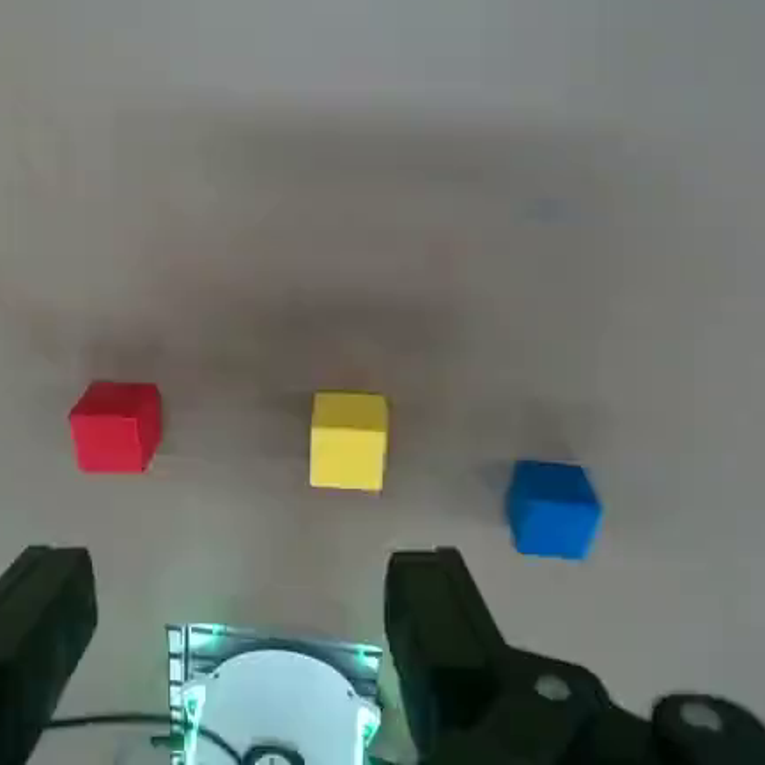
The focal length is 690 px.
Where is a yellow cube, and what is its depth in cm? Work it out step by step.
Location: (351, 420)
Edge pixels: (345, 487), (352, 394)
Span in pixels = sqrt((352 - 345)^2 + (487 - 394)^2) = 93 px
Real span: about 6.6 cm
Distance from the camera = focal length * real span / span in pixels = 690 * 6.6 / 93 = 49.0 cm
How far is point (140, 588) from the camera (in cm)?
60.9
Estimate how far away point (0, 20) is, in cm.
40.5
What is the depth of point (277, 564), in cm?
58.1
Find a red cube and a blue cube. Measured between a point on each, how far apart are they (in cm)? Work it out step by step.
Red cube: pixel (115, 418), depth: about 46.2 cm
Blue cube: pixel (553, 500), depth: about 46.9 cm
Difference in the image plane: about 30.4 cm
Depth difference = 46.9 - 46.2 = 0.7 cm
Straight-line distance = sqrt(difference in the image plane^2 + depth difference^2) = sqrt(30.4^2 + 0.7^2) = 30.4 cm
